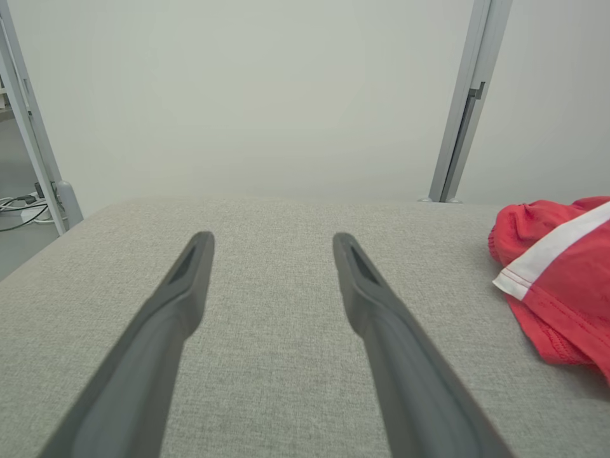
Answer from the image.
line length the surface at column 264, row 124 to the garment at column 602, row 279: 61.8 cm
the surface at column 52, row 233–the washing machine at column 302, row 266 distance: Not found
